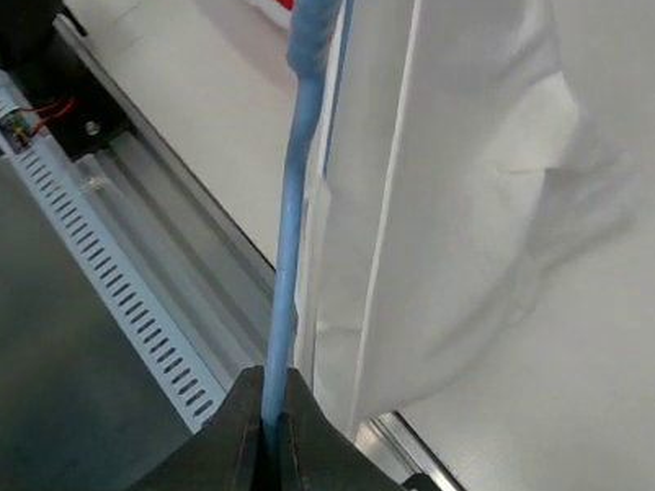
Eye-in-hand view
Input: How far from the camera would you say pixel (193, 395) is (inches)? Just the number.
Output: 19.0
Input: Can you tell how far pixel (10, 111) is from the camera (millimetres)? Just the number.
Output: 637
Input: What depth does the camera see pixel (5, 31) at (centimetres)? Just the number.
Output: 51.7
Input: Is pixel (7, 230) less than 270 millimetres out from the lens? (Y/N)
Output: N.
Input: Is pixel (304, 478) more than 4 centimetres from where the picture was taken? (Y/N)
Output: Y.
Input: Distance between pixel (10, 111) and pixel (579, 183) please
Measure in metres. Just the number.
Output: 0.539
